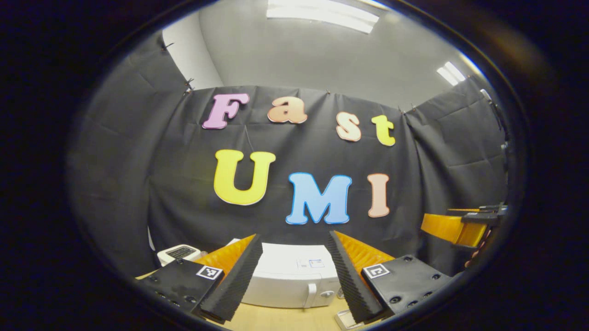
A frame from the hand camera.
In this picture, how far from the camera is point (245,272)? 8.3 centimeters.
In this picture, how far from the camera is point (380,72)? 154.4 centimeters.
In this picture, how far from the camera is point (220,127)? 86.1 centimeters.
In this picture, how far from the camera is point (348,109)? 103.5 centimeters.
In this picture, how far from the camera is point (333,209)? 76.0 centimeters.
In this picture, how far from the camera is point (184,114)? 83.8 centimeters.
